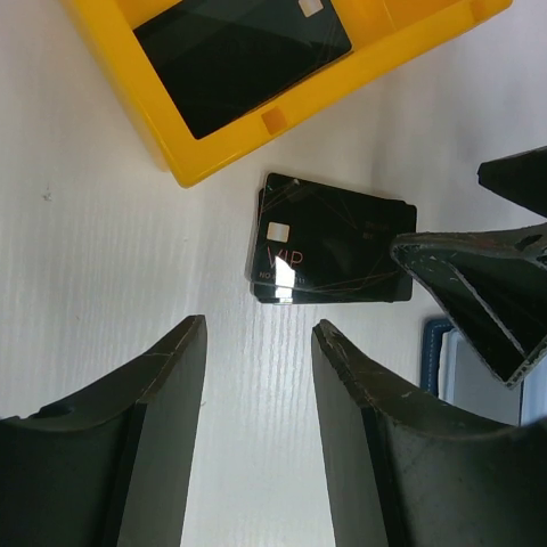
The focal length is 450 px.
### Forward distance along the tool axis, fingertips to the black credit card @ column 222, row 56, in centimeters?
Still 12.3 centimeters.

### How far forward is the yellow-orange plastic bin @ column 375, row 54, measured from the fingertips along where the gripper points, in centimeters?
Approx. 6.7 centimeters.

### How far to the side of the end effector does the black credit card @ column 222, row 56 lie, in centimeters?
For the black credit card @ column 222, row 56: 1.6 centimeters left.

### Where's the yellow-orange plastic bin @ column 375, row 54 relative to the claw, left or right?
Right, judging by the image.

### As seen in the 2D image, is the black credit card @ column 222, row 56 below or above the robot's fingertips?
The black credit card @ column 222, row 56 appears above the robot's fingertips in the 2D image.

